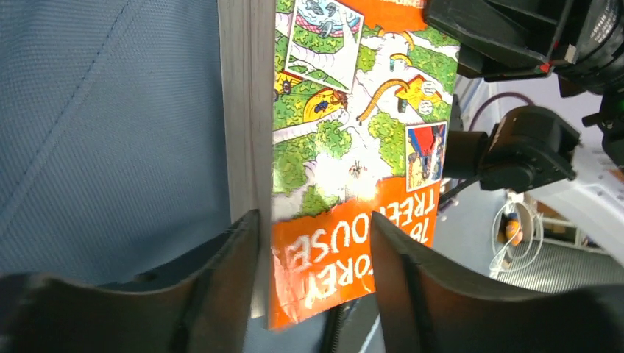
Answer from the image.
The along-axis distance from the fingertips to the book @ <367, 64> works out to 6.0 cm.
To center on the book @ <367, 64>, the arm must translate right.
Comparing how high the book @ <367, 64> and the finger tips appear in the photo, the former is higher.
